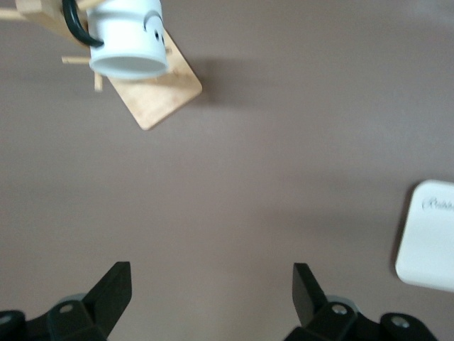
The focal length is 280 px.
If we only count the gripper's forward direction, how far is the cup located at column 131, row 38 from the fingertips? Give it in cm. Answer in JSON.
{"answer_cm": 16.0}
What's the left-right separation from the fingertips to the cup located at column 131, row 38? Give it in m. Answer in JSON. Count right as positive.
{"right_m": -0.099}
